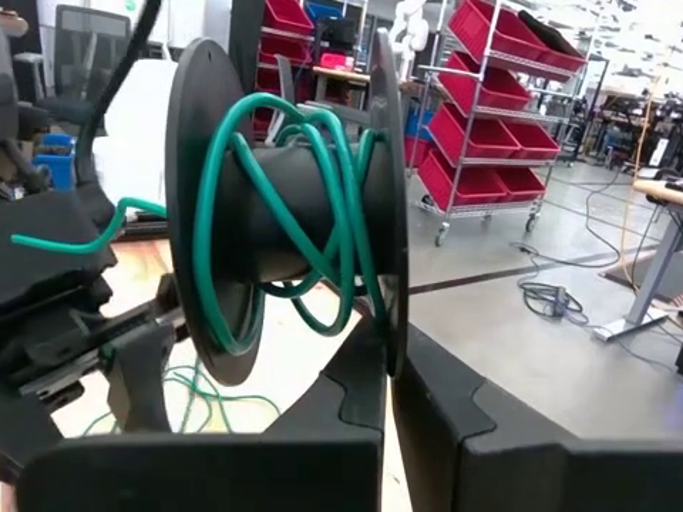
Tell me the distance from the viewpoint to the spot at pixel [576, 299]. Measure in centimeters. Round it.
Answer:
The depth of the spot at pixel [576, 299] is 264 cm.
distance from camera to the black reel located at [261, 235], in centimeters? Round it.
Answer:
In this image, the depth of the black reel located at [261, 235] is roughly 11 cm.
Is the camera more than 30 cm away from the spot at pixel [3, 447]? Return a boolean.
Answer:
false
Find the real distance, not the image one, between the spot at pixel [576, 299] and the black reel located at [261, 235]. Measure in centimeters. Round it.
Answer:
The distance separating the spot at pixel [576, 299] and the black reel located at [261, 235] is roughly 289 cm.
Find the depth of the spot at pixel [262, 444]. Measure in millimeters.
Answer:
The spot at pixel [262, 444] is at a depth of 35 mm.
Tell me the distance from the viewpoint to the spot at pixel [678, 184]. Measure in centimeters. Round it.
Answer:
The estimated depth of the spot at pixel [678, 184] from the camera is 200 cm.
